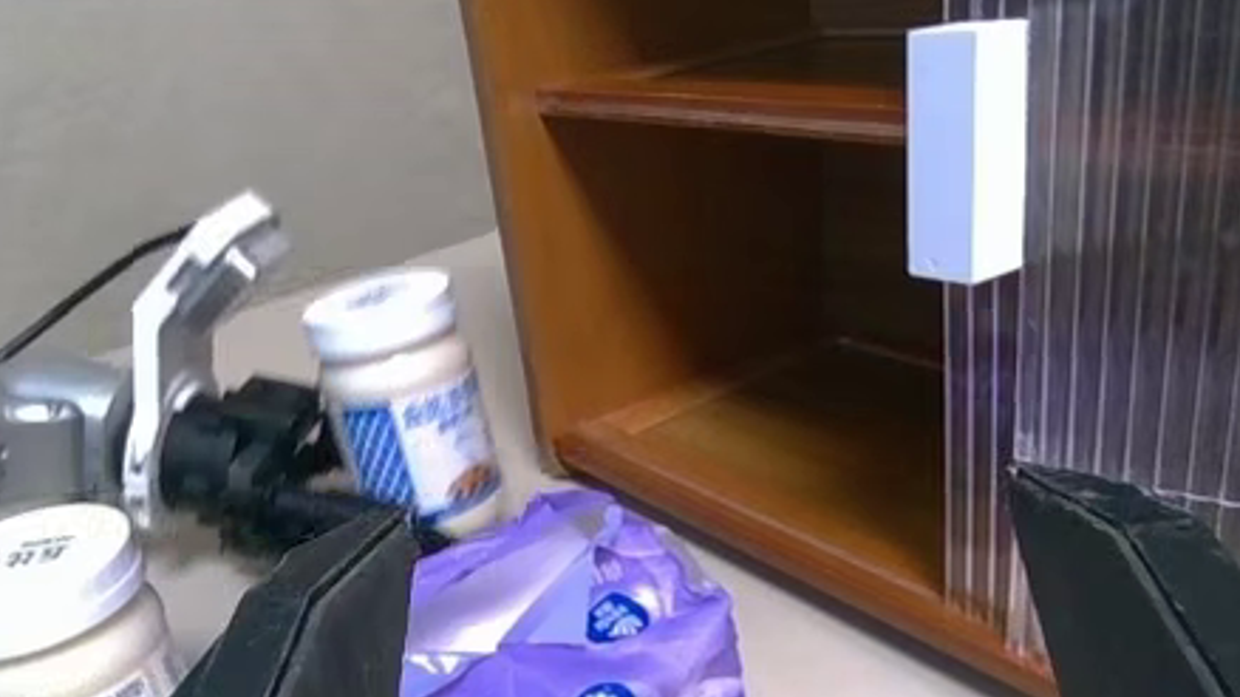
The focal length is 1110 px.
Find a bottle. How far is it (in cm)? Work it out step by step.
Position in the image: (400, 383)
Opposite edges: (370, 279), (439, 527)
Size in the image = sqrt((439 - 370)^2 + (527 - 279)^2) = 257 px
Actual size ≈ 9.9 cm
Distance from the camera = focal length * actual size / size in the image = 1110 * 9.9 / 257 = 42.8 cm
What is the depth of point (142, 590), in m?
0.297
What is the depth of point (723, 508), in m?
0.397
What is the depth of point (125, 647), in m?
0.288
